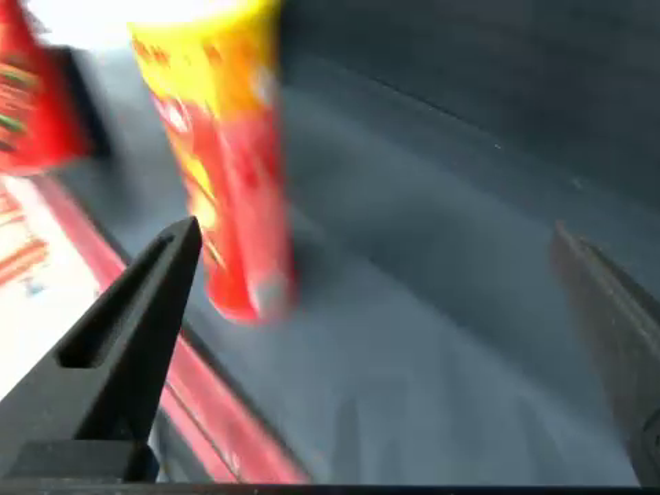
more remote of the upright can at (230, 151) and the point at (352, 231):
The point at (352, 231).
